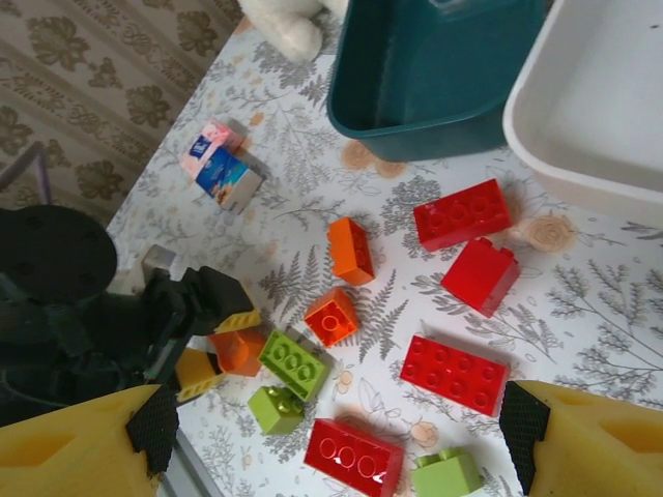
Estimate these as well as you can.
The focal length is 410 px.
(1) So how far away from us is the red studded bricks at (454,375) in this picture? Use a full sentence.
Solution: The red studded bricks at (454,375) sits 0.257 m from the camera.
(2) Give me the depth of the spot at (357,221). Use a full sentence.
Solution: Along the camera's viewing axis, the spot at (357,221) is 0.365 m out.
(3) The light green studded brick at (295,362) or the spot at (463,415): which one is farther away from the camera? Use a full sentence.
Solution: Comparing the spot at (463,415) and the light green studded brick at (295,362), the more distant object is the light green studded brick at (295,362).
(4) Which is at a greater distance from the camera, the spot at (10,357) or the spot at (95,91)? Use a full sentence.
Solution: Comparing how far the spot at (10,357) and the spot at (95,91) are from the camera, the farther is the spot at (95,91).
(5) Which one is less deep in the scene, the spot at (594,445) or the spot at (301,66)? Use a full sentence.
Solution: Of the spot at (594,445) and the spot at (301,66), the shallower in depth is the spot at (594,445).
